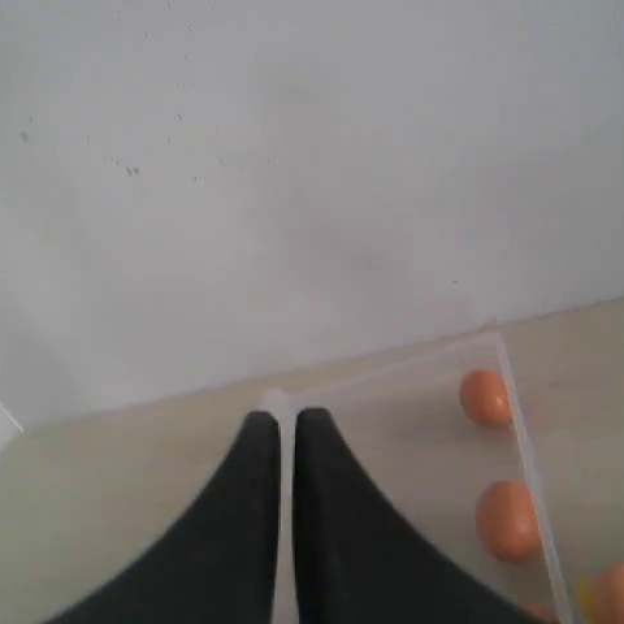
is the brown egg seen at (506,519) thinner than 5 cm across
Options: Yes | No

Yes

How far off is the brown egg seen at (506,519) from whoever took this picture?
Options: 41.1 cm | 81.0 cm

41.1 cm

